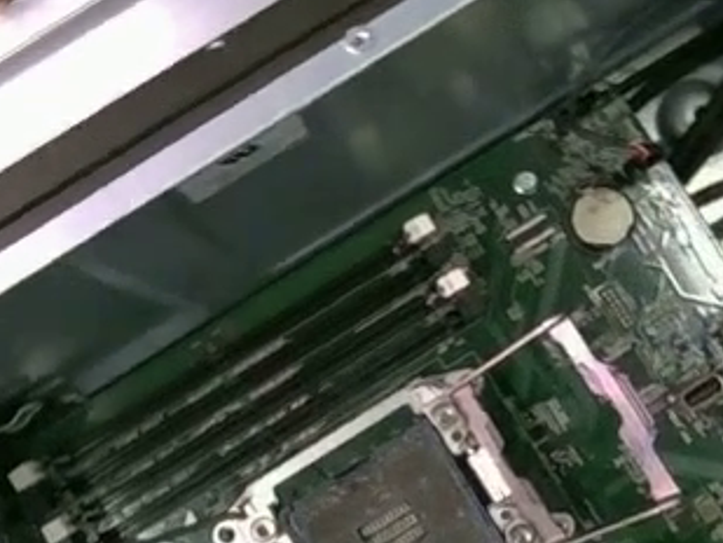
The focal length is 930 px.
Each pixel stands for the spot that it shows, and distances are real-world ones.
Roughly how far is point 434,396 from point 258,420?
0.192 feet

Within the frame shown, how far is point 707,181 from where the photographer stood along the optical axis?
32.4cm

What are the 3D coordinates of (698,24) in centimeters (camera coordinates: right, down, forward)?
(11.8, -8.7, 32.5)

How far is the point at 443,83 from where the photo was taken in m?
0.22

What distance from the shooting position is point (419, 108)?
23.1cm

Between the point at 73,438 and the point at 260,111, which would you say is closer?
the point at 260,111

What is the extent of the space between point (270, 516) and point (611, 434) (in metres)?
0.12

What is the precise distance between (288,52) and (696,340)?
0.19 metres

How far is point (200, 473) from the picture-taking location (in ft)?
1.00

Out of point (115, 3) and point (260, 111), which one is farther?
point (115, 3)

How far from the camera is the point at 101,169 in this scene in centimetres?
16.7

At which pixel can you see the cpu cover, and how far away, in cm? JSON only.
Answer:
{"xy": [644, 443], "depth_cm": 29.6}

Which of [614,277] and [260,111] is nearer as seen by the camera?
[260,111]

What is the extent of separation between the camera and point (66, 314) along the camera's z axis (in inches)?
8.96

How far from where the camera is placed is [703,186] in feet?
1.06

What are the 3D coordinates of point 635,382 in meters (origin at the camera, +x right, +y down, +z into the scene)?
(0.091, 0.037, 0.300)

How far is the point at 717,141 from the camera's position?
31.9 centimetres

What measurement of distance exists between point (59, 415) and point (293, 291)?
8.8 centimetres
